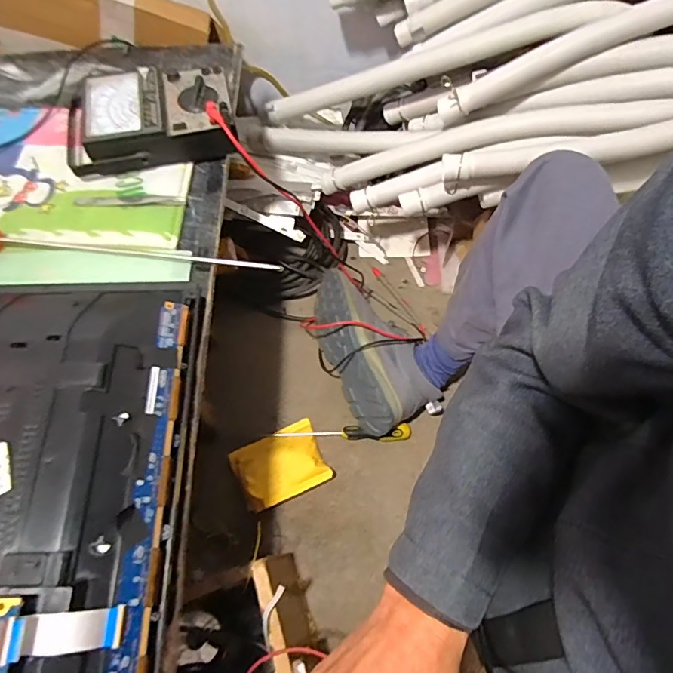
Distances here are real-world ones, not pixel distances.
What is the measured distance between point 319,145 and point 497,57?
0.28m

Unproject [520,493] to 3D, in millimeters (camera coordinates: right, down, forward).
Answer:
(122, 104, 312)

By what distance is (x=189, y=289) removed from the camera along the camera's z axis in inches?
18.23

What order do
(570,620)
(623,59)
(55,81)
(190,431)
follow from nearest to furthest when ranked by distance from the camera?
(570,620) < (190,431) < (623,59) < (55,81)

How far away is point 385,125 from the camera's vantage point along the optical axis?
749 mm

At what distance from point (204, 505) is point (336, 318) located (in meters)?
0.33

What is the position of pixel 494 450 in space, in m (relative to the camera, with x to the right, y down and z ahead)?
(0.107, 0.077, 0.318)

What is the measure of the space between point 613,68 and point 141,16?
60.1 cm

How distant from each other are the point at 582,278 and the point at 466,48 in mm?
488

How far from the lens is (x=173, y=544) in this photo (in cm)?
38.2

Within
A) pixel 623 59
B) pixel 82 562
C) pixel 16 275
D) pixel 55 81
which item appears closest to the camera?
pixel 82 562

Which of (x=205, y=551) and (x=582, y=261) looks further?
(x=205, y=551)

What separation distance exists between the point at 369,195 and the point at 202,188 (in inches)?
9.79

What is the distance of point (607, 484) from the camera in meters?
0.29

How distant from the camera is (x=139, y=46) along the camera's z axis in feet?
2.11

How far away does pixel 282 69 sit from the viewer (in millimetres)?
765

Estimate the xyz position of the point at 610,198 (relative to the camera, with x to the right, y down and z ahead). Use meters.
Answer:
(0.261, -0.131, 0.447)

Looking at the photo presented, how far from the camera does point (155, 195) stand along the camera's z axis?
525 millimetres

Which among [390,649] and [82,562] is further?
[82,562]

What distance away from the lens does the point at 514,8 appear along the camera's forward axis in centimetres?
58.4

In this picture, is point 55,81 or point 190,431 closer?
point 190,431

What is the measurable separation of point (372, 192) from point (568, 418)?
455mm

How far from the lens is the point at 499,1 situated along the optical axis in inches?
23.20
